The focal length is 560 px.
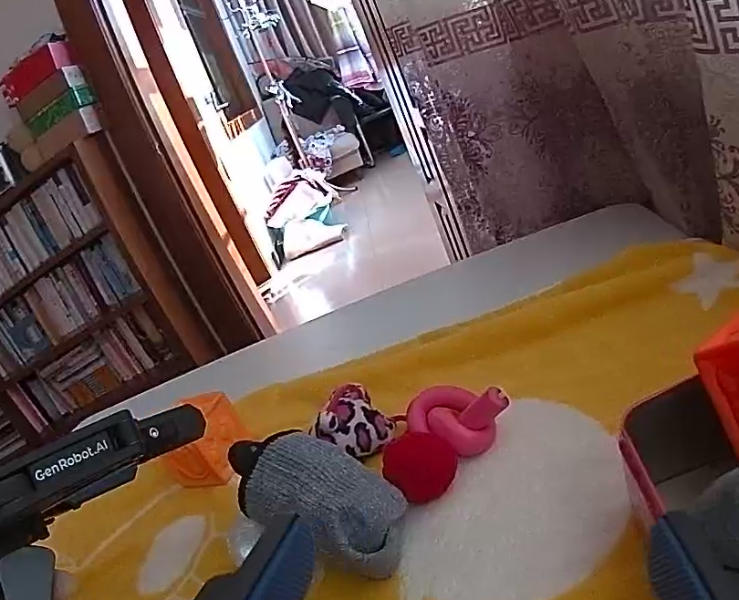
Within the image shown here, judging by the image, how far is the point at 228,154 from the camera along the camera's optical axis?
10.302 feet

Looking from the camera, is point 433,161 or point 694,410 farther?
point 433,161

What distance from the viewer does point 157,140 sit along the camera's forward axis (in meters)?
1.662

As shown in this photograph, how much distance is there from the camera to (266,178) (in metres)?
3.834

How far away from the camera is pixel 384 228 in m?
3.149

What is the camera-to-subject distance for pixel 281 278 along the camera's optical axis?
3154mm

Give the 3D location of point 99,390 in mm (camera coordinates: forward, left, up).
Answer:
(1781, 954, -279)

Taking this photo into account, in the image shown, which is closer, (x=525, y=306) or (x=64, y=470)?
(x=64, y=470)

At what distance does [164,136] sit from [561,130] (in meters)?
1.492

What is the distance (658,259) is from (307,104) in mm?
4424

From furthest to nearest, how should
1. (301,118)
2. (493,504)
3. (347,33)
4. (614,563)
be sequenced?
(301,118) > (347,33) > (493,504) > (614,563)

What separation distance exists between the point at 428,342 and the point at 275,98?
155.64 inches

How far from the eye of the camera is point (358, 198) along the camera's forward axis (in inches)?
155.08

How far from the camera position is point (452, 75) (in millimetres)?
590

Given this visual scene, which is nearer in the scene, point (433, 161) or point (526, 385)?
point (526, 385)

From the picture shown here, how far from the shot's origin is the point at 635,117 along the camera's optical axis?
0.411 m

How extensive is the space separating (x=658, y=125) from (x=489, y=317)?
0.711 feet

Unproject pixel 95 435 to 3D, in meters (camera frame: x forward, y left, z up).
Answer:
(0.207, 0.116, -0.051)

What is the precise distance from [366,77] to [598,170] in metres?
4.031

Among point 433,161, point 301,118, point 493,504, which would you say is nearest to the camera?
point 493,504

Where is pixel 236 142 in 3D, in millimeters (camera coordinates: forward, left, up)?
(3469, 879, 1019)

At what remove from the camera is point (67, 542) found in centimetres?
43.6

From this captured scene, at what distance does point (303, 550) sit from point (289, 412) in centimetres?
36.1
